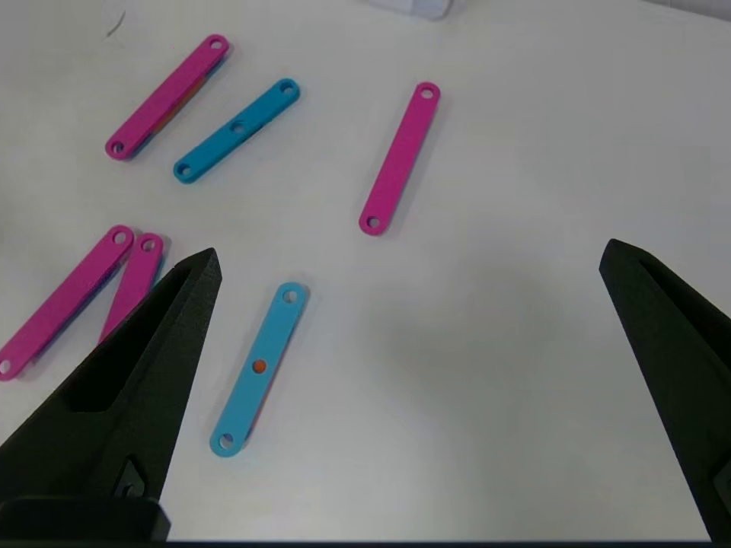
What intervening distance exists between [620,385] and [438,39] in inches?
11.78

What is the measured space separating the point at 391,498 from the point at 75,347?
23.7 centimetres

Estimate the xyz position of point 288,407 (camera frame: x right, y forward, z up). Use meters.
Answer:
(-0.050, 0.326, -0.088)

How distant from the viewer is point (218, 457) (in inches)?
12.55

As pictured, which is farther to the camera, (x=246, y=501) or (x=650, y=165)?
(x=650, y=165)

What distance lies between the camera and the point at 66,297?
34.2cm

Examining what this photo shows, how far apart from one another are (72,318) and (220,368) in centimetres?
11.1

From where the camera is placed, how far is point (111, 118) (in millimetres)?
395

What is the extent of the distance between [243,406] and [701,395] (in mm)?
275

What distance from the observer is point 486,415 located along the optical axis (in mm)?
320

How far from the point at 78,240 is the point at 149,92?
0.431ft

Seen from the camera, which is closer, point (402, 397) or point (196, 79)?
point (402, 397)

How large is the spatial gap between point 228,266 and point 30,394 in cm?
15.7

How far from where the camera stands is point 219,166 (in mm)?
380

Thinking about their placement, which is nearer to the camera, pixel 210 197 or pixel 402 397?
pixel 402 397

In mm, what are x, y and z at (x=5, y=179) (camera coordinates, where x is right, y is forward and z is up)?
(-276, 382, 73)

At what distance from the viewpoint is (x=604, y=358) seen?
0.328 metres

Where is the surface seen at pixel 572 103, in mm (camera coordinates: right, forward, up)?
(162, 384, 133)

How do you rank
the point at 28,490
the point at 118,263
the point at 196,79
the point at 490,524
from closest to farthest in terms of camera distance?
the point at 28,490 < the point at 490,524 < the point at 118,263 < the point at 196,79

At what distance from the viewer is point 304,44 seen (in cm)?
40.9

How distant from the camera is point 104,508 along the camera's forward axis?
2.47 inches

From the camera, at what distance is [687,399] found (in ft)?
0.300

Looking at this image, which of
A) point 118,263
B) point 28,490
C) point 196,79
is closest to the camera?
point 28,490
